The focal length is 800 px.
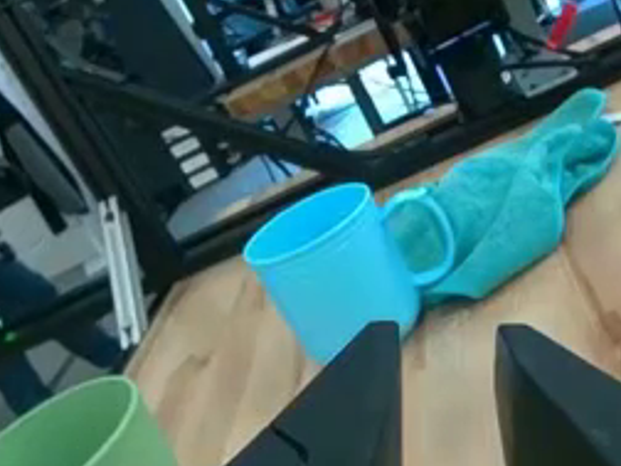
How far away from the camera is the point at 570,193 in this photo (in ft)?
1.762

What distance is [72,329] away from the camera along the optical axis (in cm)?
85.5

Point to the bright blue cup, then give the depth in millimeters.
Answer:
(341, 260), 457 millimeters

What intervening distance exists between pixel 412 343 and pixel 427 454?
0.104 meters

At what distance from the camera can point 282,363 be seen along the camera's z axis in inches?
21.71

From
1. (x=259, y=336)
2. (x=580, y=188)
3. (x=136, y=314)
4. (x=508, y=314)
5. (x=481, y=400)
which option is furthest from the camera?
(x=136, y=314)

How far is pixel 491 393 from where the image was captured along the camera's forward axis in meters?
0.405

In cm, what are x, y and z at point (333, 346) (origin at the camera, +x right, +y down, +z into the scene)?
(1.5, 6.8, 48.4)

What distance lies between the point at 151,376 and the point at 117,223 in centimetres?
19.7

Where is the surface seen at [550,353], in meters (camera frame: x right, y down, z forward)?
(0.029, 0.014, 0.093)

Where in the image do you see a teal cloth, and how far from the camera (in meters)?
[523,181], 0.534 meters

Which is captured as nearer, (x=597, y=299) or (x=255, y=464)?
(x=255, y=464)

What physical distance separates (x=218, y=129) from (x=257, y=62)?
4.058 ft

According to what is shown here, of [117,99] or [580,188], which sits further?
[117,99]

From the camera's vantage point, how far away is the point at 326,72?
68.49 inches

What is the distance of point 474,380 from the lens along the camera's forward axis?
0.421 m

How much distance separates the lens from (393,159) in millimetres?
752

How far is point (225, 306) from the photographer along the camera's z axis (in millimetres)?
698

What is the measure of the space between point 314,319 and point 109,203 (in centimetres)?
38.4
